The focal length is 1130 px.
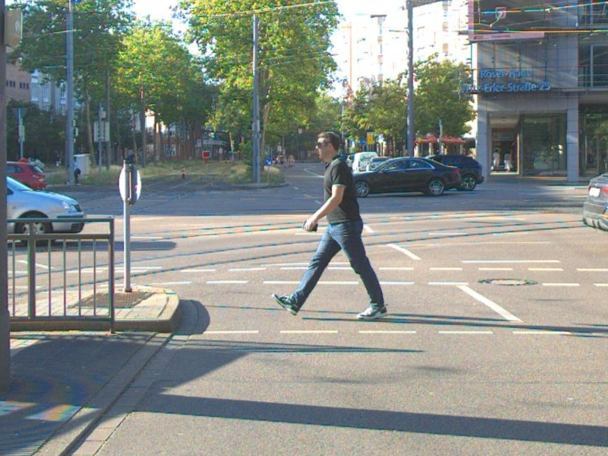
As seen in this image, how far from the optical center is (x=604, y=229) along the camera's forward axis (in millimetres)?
17771

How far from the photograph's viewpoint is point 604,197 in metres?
17.7

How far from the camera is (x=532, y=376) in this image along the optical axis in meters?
7.98

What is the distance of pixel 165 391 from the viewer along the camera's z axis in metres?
7.74

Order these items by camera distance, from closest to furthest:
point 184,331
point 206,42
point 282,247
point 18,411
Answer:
point 18,411, point 184,331, point 282,247, point 206,42

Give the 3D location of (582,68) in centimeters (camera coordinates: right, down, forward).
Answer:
(1587, -862, 6304)

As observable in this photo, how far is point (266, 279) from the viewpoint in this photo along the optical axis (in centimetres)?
1450

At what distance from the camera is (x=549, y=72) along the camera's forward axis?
62341 millimetres

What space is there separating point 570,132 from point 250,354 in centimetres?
5551

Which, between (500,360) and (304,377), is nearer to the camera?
(304,377)

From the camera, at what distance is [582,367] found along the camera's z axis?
8.37 metres

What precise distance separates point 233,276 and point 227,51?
63707 mm

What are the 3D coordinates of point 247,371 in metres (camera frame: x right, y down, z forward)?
(-0.41, 1.00, 8.36)

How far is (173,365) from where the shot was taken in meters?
8.53

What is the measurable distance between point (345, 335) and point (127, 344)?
188 cm

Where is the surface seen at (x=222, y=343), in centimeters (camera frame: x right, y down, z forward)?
(-68, 92, 959)

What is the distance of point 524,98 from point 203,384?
5722 centimetres

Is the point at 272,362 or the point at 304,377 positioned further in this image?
the point at 272,362

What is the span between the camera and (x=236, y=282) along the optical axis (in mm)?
14130

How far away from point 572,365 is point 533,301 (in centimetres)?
382

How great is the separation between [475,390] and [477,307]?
13.6 ft

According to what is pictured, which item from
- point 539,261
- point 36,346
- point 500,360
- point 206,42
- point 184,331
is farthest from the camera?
point 206,42

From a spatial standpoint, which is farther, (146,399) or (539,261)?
(539,261)
